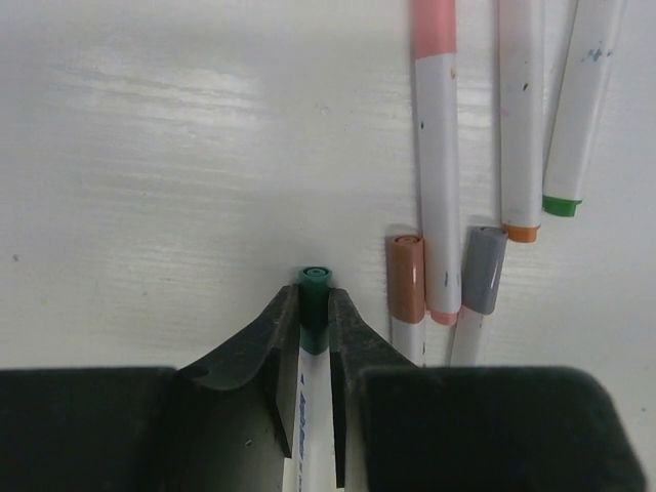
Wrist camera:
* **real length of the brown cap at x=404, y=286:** 0.032 meters
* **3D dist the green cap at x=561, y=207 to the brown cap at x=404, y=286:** 0.060 meters
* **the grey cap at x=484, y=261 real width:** 0.013 meters
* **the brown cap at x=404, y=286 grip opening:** 0.012 meters
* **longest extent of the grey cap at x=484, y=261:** 0.032 meters
